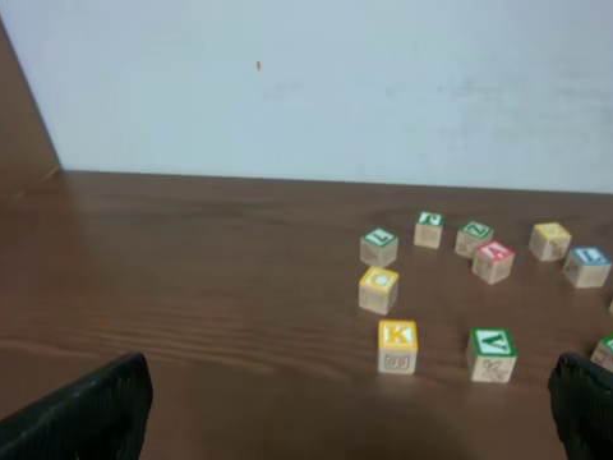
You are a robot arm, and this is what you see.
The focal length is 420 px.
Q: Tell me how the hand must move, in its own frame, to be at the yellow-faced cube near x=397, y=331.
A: 1.6 in right / 5.9 in down / 7.8 in forward
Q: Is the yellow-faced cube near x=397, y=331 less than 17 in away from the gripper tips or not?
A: yes
